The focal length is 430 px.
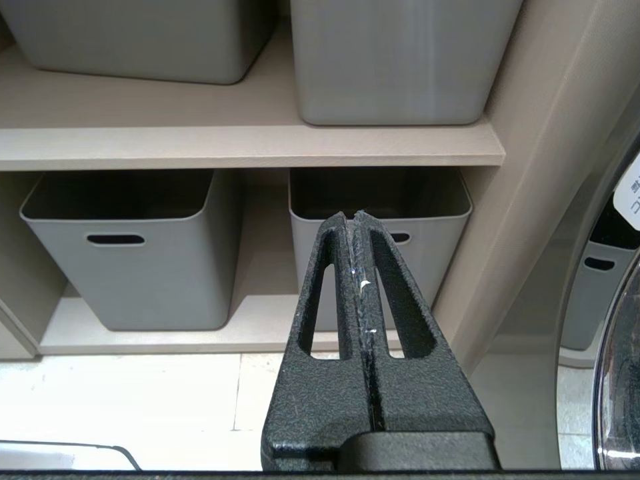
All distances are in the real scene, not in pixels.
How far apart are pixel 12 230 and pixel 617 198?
0.82 meters

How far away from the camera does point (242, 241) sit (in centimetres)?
96.2

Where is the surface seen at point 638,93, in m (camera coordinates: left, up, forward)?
(-0.252, 0.116, 0.344)

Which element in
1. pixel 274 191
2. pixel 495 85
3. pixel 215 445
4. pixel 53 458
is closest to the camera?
pixel 53 458

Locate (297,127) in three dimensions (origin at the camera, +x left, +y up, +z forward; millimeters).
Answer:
(31, 144, 548)

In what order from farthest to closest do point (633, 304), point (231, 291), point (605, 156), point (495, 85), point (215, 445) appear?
1. point (231, 291)
2. point (215, 445)
3. point (495, 85)
4. point (605, 156)
5. point (633, 304)

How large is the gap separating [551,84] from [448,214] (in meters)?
0.28

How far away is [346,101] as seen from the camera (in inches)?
20.28

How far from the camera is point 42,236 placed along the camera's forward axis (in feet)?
1.96

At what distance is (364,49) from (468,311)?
1.374ft

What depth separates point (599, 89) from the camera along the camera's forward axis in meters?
0.40

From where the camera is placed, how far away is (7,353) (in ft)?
2.47

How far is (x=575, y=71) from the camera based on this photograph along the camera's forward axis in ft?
1.28

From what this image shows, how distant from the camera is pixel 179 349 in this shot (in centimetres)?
81.1

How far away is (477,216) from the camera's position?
605 mm

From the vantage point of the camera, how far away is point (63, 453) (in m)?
0.46

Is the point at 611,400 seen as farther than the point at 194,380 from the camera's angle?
No

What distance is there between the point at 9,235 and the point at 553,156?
793mm

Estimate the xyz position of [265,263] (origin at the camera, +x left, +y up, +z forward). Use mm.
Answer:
(123, -49, 926)

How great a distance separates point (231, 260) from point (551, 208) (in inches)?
21.30

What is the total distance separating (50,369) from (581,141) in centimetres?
90.4

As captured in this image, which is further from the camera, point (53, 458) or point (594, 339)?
point (53, 458)

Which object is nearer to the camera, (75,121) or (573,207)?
(573,207)
